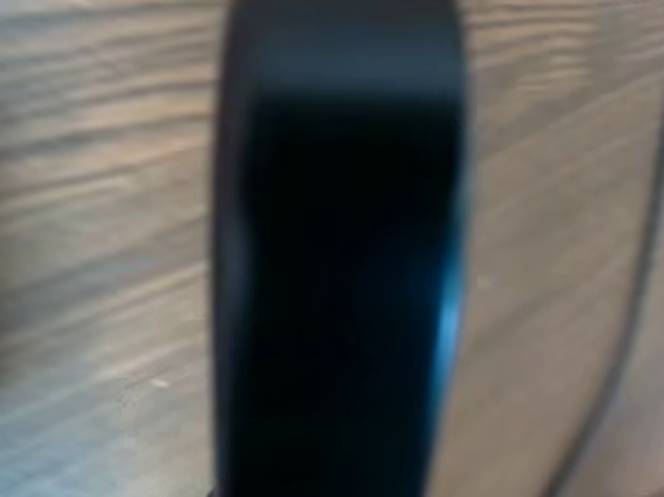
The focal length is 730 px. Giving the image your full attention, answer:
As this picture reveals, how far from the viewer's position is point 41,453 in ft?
0.637

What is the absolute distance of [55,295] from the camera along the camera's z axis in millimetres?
190

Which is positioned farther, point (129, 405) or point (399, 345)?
point (129, 405)

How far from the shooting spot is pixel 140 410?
8.41 inches

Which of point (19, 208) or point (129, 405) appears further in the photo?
point (129, 405)

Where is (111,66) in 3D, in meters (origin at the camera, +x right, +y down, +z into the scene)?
(-0.059, -0.048, 0.190)

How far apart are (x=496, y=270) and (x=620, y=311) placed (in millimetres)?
120

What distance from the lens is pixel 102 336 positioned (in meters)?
0.201

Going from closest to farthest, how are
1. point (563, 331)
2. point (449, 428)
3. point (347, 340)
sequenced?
point (347, 340) → point (449, 428) → point (563, 331)

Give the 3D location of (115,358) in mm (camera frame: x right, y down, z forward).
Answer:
(-62, 32, 205)

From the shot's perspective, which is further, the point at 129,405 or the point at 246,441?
the point at 129,405

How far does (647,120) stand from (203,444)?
284mm

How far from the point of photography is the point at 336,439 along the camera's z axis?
2.06 inches

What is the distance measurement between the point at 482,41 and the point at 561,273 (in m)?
0.125

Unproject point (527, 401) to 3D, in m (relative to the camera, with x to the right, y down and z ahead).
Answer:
(0.093, 0.074, 0.360)

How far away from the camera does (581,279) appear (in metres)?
0.373

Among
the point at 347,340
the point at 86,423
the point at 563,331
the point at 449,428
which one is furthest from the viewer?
the point at 563,331

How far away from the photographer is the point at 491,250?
0.318 meters

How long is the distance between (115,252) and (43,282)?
0.022 metres

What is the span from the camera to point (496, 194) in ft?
1.030

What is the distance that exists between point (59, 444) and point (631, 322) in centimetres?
32.5

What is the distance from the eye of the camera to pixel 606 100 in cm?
35.9
